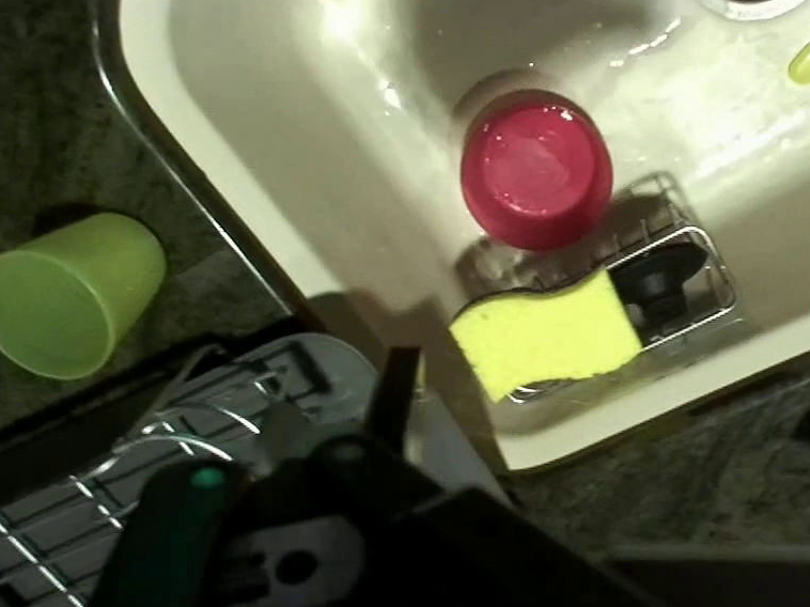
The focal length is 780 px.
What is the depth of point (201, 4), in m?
0.476
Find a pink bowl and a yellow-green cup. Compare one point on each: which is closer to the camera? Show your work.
Pink bowl: pixel (536, 159), depth ≈ 64.2 cm
Yellow-green cup: pixel (66, 288), depth ≈ 41.8 cm
Comparison: 41.8 < 64.2
Closer to the camera: yellow-green cup
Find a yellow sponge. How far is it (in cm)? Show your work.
Position in the image: (536, 336)
Edges: (465, 354), (626, 315)
Size in the image = √((626 - 465)² + (354 - 315)²) = 166 px
True size ≈ 11.4 cm
Depth = focal length · true size / size in the image = 780 · 11.4 / 166 = 53.6 cm
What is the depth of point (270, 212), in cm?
50.2
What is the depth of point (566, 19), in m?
0.604
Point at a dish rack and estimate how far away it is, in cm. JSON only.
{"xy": [37, 542], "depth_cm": 55.6}
